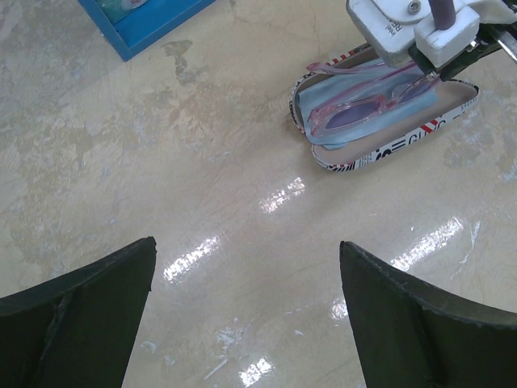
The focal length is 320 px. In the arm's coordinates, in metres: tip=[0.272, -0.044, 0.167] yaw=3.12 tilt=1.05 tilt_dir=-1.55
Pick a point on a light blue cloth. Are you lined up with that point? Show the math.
Light blue cloth: at (311, 97)
Going straight down, the gripper lands at: (264, 256)
Error right in the image: about 0.045 m
Error up in the image: about 0.142 m
Image right, in the arm's axes = (cos(yaw), sin(yaw)) = (cos(3.12), sin(3.12)) = (-1.000, 0.022)
Image up, in the arm's axes = (-sin(yaw), cos(yaw)) = (-0.022, -1.000)
Move = error right * image right + error up * image up = 0.045 * (-1.000, 0.022) + 0.142 * (-0.022, -1.000) = (-0.048, -0.141) m
Goal = tip + move = (0.272, -0.044) + (-0.048, -0.141) = (0.224, -0.185) m
Distance to move = sqrt((-0.048)^2 + (-0.141)^2) = 0.149 m
Lined up (within 0.02 m)? 0.149 >= 0.02, so no
